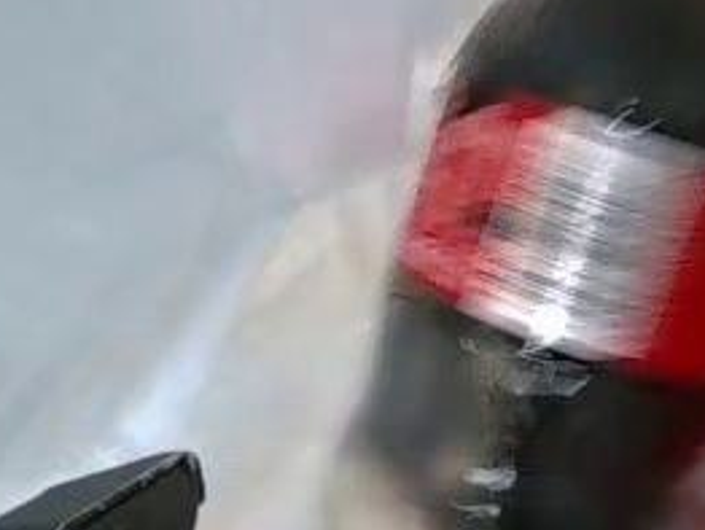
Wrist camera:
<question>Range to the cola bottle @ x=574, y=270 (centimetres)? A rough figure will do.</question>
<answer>14 centimetres</answer>
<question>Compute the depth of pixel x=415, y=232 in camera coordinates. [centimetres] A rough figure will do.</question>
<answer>17 centimetres</answer>
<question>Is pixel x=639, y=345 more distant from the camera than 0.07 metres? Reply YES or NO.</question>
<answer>YES</answer>
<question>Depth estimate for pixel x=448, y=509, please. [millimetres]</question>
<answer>155 millimetres</answer>
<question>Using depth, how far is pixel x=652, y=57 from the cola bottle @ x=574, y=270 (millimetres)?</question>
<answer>30 millimetres</answer>
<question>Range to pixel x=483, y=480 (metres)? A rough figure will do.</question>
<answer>0.15 metres</answer>
